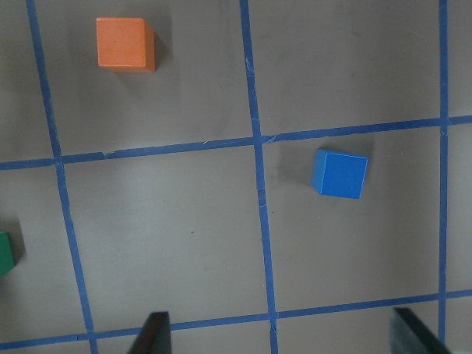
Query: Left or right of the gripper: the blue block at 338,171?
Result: right
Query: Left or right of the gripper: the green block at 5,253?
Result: left
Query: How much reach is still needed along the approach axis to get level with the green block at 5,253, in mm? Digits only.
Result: 283
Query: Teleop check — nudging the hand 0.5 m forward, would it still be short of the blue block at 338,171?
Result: No
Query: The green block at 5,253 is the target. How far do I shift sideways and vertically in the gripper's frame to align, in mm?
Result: left by 318 and down by 56
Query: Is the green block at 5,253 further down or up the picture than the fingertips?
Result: Up
